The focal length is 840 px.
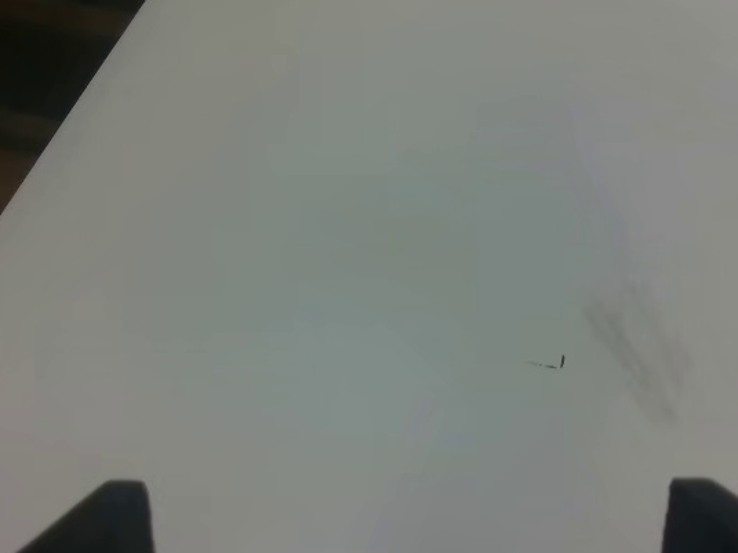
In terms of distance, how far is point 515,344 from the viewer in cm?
42.1

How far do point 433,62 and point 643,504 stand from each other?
298 millimetres

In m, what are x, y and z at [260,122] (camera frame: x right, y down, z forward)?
(-0.066, -0.094, 0.513)

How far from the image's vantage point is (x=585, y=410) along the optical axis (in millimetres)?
400

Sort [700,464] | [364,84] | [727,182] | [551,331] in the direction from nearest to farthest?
[700,464] → [551,331] → [727,182] → [364,84]

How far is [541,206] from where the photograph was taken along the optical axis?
46.9 cm

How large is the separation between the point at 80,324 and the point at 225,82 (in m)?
0.186

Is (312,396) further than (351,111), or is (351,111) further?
(351,111)

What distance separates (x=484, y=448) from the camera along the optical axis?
0.389 m

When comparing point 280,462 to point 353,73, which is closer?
point 280,462

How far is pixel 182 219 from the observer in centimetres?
47.2

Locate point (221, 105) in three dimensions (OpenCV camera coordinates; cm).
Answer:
(-9.1, -10.5, 52.2)

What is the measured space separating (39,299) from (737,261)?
1.206ft

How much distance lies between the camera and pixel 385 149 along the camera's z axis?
0.497 metres

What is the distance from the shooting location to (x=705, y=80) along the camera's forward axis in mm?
514

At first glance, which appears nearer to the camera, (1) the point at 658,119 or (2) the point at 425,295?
(2) the point at 425,295

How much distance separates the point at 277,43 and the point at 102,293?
0.208 m

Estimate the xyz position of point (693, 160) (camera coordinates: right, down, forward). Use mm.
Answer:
(186, -66, 482)

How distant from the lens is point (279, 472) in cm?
38.5

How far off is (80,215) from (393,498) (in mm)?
240

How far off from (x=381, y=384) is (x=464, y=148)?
162 mm

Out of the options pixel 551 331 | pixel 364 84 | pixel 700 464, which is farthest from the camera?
pixel 364 84

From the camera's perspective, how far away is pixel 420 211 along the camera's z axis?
47.1cm
